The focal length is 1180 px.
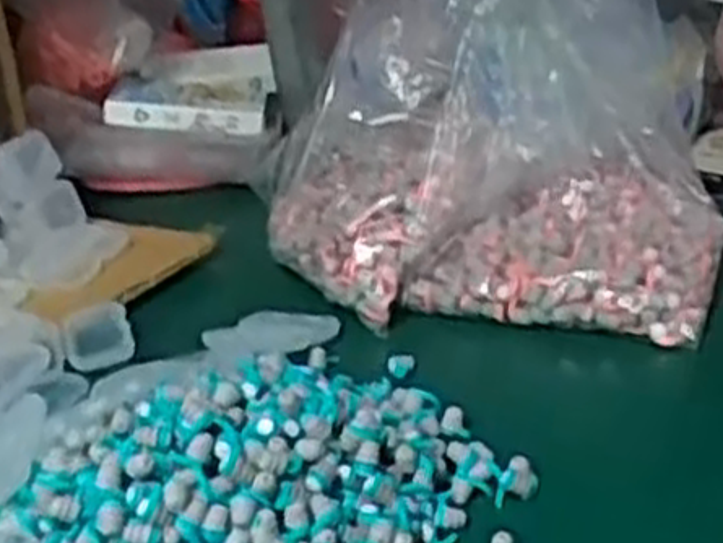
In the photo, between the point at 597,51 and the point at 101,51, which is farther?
the point at 101,51

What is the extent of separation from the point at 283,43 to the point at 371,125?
0.784 feet

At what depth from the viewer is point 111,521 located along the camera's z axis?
0.50 m

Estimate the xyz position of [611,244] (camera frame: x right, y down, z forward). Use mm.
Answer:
(154, -17, 720)

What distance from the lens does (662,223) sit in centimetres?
72.7

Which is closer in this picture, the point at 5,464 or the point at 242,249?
the point at 5,464

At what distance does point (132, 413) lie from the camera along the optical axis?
56.9 centimetres

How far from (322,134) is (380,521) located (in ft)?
1.20

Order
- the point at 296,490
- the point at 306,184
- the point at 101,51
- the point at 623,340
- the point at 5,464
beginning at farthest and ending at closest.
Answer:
the point at 101,51
the point at 306,184
the point at 623,340
the point at 5,464
the point at 296,490

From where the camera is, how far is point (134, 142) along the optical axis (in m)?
0.96

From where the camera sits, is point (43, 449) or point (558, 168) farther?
point (558, 168)

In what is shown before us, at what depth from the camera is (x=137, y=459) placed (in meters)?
0.52

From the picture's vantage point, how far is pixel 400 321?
0.73 meters

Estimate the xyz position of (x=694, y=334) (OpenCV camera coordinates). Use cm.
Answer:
(18.9, 3.5, 65.5)

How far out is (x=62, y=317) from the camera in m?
0.81

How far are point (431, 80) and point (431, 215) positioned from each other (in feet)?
0.45

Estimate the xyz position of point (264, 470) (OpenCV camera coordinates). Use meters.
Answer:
(-0.041, 0.085, 0.513)

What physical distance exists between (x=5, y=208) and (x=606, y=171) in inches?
16.65

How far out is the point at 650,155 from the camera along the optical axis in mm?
739

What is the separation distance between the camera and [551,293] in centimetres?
68.3

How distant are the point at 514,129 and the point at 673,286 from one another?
0.15 m

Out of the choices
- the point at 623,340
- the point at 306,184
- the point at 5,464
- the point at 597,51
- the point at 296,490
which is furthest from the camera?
the point at 306,184

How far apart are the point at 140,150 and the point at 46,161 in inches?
2.93
